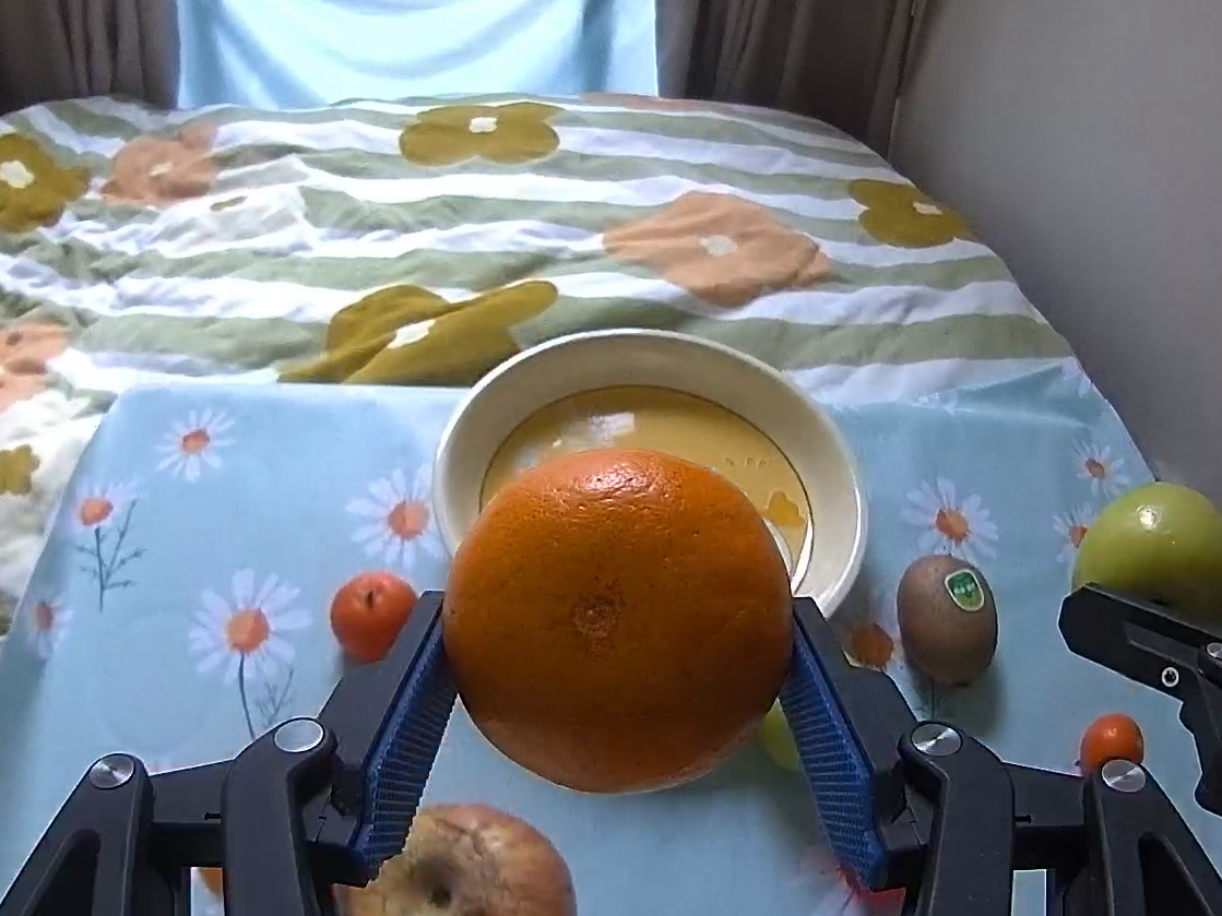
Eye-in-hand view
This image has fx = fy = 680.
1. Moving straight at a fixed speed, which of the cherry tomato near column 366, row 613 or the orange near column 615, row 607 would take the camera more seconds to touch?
The cherry tomato.
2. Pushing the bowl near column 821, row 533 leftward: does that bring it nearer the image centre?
Yes.
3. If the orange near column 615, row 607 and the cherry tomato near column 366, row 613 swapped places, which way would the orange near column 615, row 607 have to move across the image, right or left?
Left.
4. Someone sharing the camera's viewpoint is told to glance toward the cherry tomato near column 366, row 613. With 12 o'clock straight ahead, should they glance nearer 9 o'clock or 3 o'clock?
9 o'clock.
